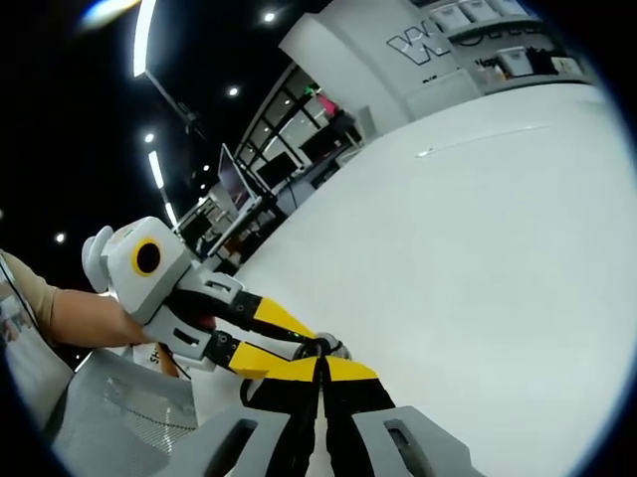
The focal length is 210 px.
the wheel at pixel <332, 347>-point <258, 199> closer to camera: the wheel at pixel <332, 347>
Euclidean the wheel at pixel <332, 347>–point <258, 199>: 60.9 cm
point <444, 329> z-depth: 10.7 cm
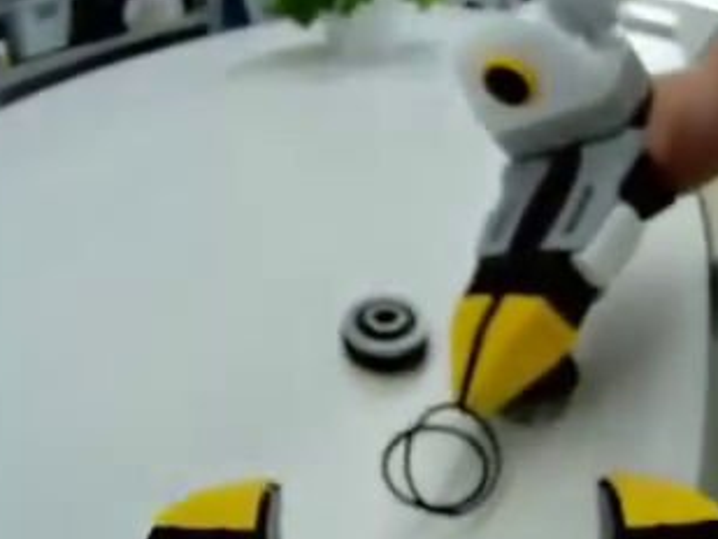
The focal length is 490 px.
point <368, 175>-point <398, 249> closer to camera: point <398, 249>
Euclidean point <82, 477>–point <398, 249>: 23.6 cm
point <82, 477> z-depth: 18.8 cm
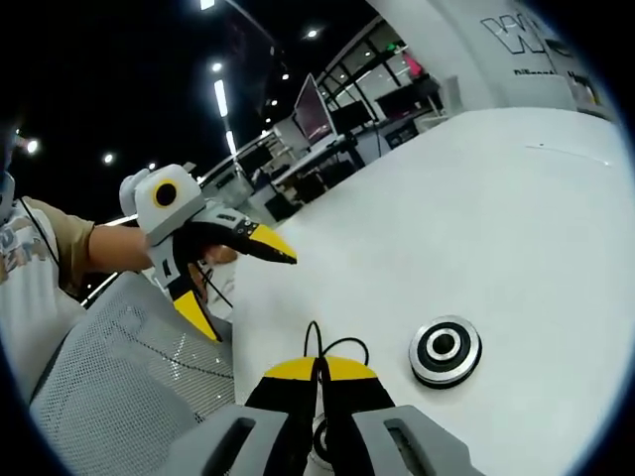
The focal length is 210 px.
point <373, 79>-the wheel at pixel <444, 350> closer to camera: the wheel at pixel <444, 350>
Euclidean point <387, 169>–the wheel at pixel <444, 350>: 46.0 cm
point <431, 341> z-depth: 9.6 cm
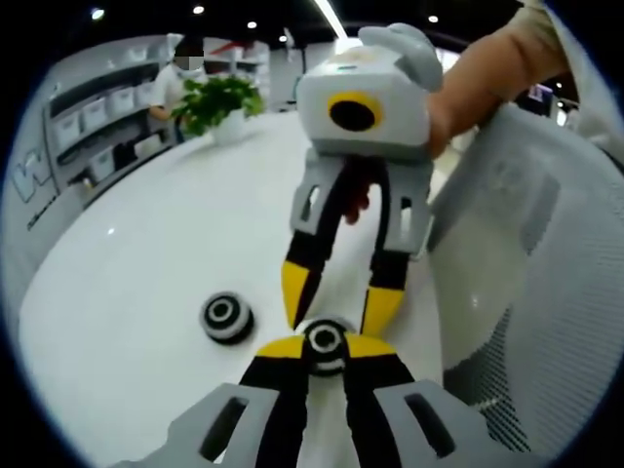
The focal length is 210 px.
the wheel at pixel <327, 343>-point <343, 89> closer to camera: point <343, 89>
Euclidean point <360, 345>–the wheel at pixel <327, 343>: 3.6 cm
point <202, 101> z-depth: 51.3 cm
